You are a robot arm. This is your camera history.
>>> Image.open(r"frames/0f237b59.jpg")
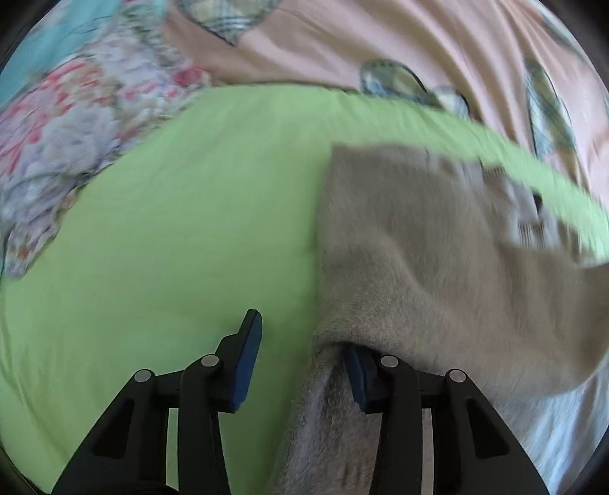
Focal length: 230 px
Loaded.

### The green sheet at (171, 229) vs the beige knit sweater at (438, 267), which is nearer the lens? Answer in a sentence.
Out of the green sheet at (171, 229) and the beige knit sweater at (438, 267), closest to the camera is the beige knit sweater.

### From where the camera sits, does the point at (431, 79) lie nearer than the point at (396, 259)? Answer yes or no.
no

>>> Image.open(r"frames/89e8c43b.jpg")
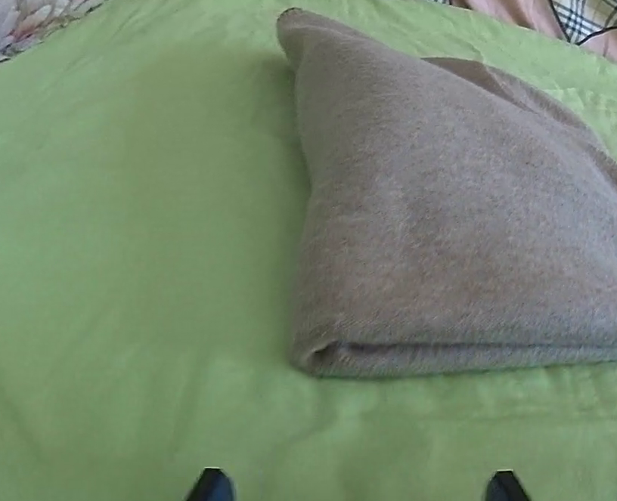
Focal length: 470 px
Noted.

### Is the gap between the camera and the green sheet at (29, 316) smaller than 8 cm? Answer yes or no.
no

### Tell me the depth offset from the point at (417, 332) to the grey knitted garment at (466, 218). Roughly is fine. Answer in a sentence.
The grey knitted garment at (466, 218) sits deeper in the scene than the point at (417, 332), by 4 cm.

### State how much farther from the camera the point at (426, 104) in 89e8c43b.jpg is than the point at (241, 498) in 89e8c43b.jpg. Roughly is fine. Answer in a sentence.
The depth gap between the point at (241, 498) in 89e8c43b.jpg and the farther point at (426, 104) in 89e8c43b.jpg is 10 cm.

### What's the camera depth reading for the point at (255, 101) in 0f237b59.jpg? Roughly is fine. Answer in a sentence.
The point at (255, 101) in 0f237b59.jpg lies at roughly 28 cm from the camera.

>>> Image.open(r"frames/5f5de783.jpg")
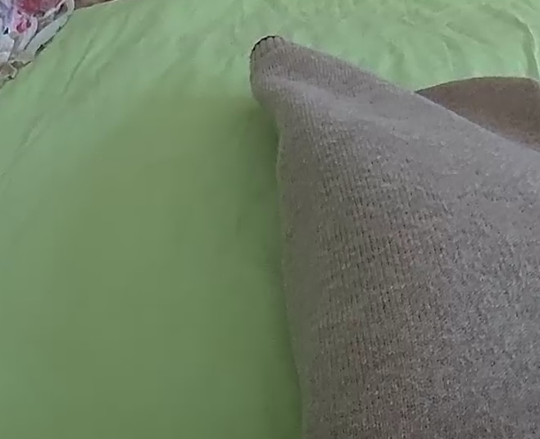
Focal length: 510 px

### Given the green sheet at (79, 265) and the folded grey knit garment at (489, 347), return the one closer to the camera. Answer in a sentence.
Of the green sheet at (79, 265) and the folded grey knit garment at (489, 347), the one in front from the camera's view is the folded grey knit garment.

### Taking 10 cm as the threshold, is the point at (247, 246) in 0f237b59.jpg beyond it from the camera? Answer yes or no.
yes

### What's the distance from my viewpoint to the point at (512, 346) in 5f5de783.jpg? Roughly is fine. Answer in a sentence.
Seen from the camera, the point at (512, 346) in 5f5de783.jpg lies at a depth of 14 cm.

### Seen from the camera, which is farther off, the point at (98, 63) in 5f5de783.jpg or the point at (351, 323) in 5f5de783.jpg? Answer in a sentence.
Of the pair the point at (98, 63) in 5f5de783.jpg and the point at (351, 323) in 5f5de783.jpg, the one farther out is the point at (98, 63) in 5f5de783.jpg.

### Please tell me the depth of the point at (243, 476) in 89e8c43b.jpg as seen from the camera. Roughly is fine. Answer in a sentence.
The range from the camera to the point at (243, 476) in 89e8c43b.jpg is 14 cm.

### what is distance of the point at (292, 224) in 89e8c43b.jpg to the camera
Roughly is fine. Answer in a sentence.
From the lens, the point at (292, 224) in 89e8c43b.jpg is about 24 cm away.

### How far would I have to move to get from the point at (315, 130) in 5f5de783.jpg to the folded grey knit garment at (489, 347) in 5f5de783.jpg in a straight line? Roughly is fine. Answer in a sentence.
The straight-line distance between the point at (315, 130) in 5f5de783.jpg and the folded grey knit garment at (489, 347) in 5f5de783.jpg is 12 cm.

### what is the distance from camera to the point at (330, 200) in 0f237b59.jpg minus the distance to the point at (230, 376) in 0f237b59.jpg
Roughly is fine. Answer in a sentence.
Along the viewing axis, the point at (330, 200) in 0f237b59.jpg lies beyond the point at (230, 376) in 0f237b59.jpg by 9 cm.

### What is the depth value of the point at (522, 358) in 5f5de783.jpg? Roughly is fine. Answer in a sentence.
The estimated depth of the point at (522, 358) in 5f5de783.jpg from the camera is 13 cm.

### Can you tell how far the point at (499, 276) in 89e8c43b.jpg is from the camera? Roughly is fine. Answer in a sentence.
The camera sees the point at (499, 276) in 89e8c43b.jpg at a depth of 18 cm.

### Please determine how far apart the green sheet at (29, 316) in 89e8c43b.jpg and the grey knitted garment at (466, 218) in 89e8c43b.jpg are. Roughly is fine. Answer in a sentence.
distance from the green sheet at (29, 316) in 89e8c43b.jpg to the grey knitted garment at (466, 218) in 89e8c43b.jpg is roughly 19 cm

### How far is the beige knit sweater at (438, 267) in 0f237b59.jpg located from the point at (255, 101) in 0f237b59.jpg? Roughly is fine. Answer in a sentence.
The real-world distance between the beige knit sweater at (438, 267) in 0f237b59.jpg and the point at (255, 101) in 0f237b59.jpg is approximately 31 cm.

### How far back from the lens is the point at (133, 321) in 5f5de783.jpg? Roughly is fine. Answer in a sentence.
From the lens, the point at (133, 321) in 5f5de783.jpg is about 24 cm away.

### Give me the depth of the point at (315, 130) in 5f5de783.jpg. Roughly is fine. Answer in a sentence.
Looking through the camera, the point at (315, 130) in 5f5de783.jpg is about 21 cm away.

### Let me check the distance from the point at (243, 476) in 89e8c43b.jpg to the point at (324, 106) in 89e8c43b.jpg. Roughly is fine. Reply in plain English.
Straight-line distance, the point at (243, 476) in 89e8c43b.jpg to the point at (324, 106) in 89e8c43b.jpg: 18 cm.

